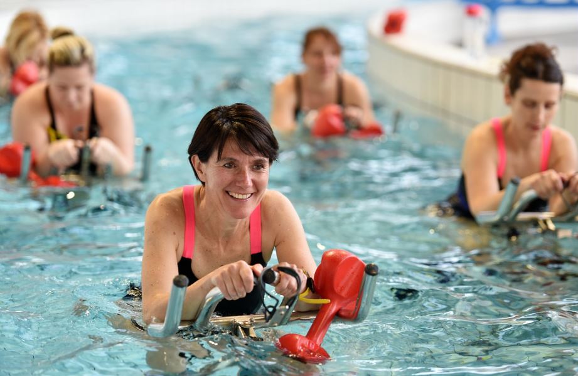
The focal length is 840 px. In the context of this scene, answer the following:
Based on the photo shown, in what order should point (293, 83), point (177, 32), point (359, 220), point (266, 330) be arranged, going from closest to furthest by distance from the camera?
point (266, 330) < point (359, 220) < point (293, 83) < point (177, 32)

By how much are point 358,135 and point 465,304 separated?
3014mm

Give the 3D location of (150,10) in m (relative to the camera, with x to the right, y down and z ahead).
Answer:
(-2.24, -2.87, 13.62)

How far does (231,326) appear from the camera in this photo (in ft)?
8.67

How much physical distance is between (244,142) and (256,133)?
0.05 m

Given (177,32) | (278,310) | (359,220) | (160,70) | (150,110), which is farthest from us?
(177,32)

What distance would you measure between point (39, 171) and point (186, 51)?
21.6 feet

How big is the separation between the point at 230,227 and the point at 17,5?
10717 millimetres

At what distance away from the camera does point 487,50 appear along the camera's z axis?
9383mm

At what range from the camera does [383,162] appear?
6.07m

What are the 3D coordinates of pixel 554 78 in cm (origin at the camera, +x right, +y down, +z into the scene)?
(122, -51, 387)

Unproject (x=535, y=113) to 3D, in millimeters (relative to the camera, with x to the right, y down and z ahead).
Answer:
(1155, -351, 3939)

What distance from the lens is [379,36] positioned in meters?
8.98

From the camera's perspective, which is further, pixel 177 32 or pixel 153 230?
pixel 177 32

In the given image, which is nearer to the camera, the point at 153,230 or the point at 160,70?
the point at 153,230

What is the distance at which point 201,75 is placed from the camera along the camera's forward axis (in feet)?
32.1

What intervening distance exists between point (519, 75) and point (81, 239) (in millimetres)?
2252

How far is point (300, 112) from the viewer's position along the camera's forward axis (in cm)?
659

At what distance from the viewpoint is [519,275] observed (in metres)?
3.70

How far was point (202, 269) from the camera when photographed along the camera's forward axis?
289 cm

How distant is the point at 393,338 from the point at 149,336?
0.87 meters

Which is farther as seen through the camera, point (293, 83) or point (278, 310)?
point (293, 83)

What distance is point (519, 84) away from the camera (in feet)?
12.9
